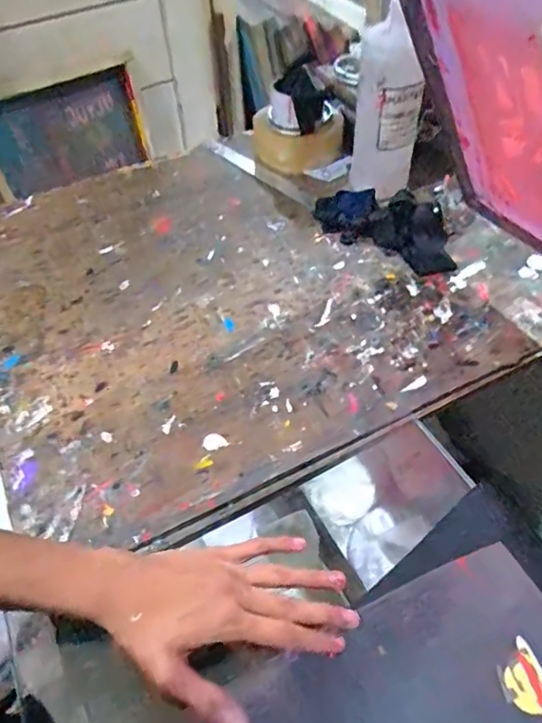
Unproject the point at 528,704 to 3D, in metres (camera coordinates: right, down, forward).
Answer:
(0.178, 0.237, 0.367)

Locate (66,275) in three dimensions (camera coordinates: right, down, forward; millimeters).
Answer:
(-261, -109, 675)

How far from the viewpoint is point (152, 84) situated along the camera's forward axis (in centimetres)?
143.1

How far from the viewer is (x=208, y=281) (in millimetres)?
663

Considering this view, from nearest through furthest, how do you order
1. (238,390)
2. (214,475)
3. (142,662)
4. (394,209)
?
(142,662) → (214,475) → (238,390) → (394,209)

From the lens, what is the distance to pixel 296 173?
0.800 meters

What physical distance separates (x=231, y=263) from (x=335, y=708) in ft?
1.617

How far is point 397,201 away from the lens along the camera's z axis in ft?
2.262

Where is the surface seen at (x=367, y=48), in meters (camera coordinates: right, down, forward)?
(0.110, -0.355, 0.602)

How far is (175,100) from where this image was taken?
4.849 ft

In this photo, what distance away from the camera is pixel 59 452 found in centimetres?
51.6

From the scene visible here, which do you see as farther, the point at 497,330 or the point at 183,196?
the point at 183,196

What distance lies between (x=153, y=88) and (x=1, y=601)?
4.630 ft

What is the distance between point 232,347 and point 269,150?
35.4 cm

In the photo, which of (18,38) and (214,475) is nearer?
(214,475)

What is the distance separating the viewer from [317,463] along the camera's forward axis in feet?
1.654

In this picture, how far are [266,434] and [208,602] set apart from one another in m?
0.176

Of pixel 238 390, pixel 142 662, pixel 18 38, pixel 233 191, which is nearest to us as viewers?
pixel 142 662

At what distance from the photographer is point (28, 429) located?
0.533 meters

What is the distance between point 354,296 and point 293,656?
0.396 meters

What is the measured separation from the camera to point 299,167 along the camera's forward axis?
2.607 ft

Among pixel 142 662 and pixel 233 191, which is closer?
pixel 142 662

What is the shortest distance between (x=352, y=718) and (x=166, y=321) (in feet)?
1.402
